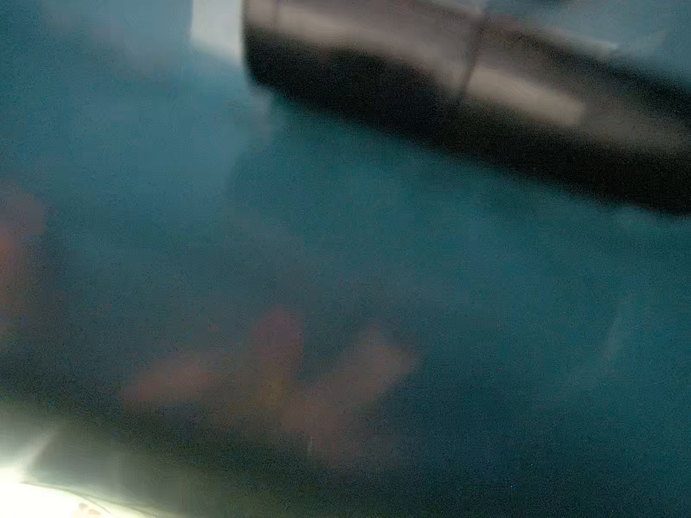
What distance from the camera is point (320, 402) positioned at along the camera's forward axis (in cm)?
6.9

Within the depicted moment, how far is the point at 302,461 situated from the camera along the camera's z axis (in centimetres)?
6.7

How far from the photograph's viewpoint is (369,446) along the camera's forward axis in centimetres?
6.8

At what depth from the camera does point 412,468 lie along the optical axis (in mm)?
67
